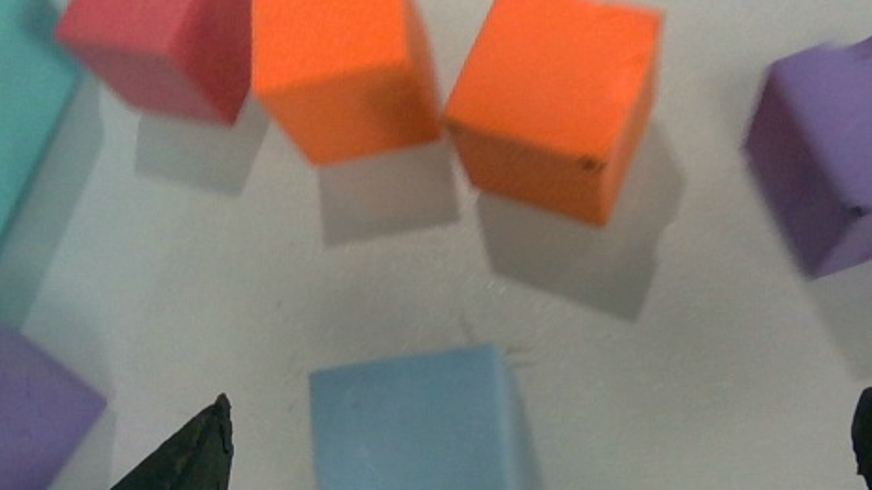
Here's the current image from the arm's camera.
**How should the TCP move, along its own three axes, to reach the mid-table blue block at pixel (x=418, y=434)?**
18 mm left, 88 mm down, 87 mm forward

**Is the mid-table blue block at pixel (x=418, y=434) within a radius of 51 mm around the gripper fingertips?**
nope

